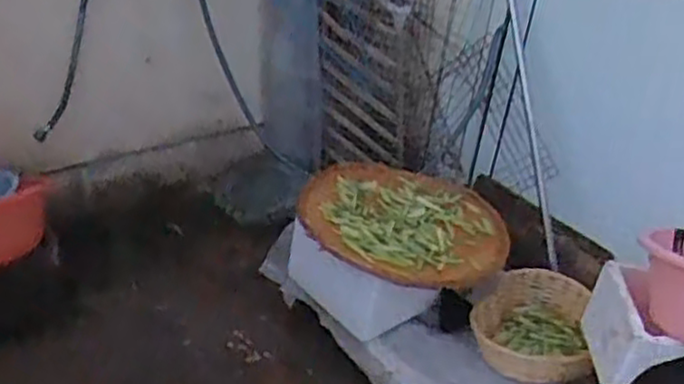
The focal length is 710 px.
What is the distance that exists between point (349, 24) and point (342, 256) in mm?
830

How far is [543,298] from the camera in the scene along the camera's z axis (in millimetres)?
1623

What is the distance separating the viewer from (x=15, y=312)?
1656 mm

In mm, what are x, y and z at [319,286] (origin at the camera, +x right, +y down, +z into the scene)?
(-50, 209, 1581)

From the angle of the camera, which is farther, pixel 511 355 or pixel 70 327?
pixel 70 327

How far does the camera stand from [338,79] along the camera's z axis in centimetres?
217.0

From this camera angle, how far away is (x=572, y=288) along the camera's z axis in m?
1.60

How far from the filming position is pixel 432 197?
5.640ft

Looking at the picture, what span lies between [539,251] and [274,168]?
84.2 cm

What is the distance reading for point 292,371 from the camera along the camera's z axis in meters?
1.71

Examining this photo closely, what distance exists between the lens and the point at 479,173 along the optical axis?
1873 mm

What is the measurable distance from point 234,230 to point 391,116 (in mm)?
608

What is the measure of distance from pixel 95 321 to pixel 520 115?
3.858 ft

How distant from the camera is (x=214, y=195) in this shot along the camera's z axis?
2224mm

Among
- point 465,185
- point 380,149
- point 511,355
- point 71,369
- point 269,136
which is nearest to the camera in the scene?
point 511,355

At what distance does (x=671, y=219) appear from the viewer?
201.0 centimetres

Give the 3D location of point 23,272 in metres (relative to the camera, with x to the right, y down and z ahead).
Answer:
(-0.747, 0.188, 1.673)

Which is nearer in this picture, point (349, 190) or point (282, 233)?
point (349, 190)

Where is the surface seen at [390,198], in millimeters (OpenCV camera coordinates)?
(113, 16, 1689)

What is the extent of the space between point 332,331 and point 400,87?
27.64 inches

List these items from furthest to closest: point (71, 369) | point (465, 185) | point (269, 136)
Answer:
point (269, 136), point (465, 185), point (71, 369)

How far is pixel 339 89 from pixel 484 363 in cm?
96.3
